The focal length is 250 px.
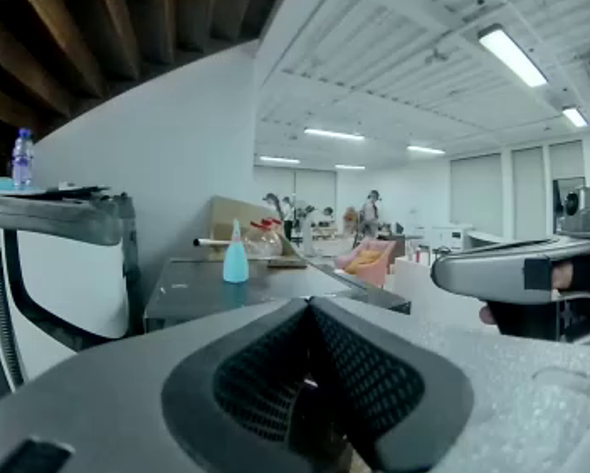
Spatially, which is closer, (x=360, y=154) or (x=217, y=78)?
(x=217, y=78)

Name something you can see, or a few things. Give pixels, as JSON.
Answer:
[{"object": "machine", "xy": [76, 271]}]

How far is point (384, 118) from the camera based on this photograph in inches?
153.64

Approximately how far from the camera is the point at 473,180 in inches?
190.53

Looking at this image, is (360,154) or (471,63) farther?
(360,154)

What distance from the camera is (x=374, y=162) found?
4987 mm

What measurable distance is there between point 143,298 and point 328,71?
297.0cm

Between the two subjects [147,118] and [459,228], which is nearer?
[147,118]

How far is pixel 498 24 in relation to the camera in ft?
3.29

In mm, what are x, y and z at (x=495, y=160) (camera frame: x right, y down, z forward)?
(4352, -1402, 4385)

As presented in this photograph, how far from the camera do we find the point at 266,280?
0.90 meters

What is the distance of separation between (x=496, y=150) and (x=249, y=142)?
17.563ft

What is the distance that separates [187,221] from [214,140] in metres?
0.68

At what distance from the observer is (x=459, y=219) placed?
519.6cm

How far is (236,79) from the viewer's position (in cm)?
187.8

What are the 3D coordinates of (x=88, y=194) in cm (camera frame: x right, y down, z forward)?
(-71.3, -10.3, 73.8)

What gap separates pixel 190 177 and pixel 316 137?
3.30 meters

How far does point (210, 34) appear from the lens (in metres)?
1.59
